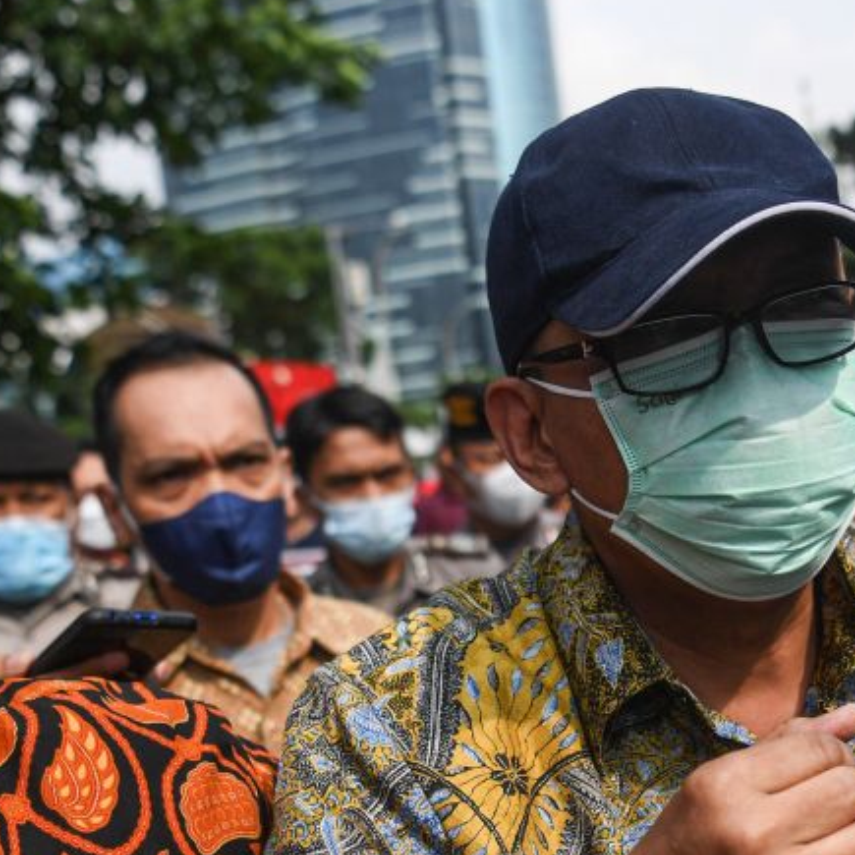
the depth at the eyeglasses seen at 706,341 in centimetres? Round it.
roughly 94 centimeters
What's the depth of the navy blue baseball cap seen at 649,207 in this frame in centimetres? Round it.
roughly 90 centimeters
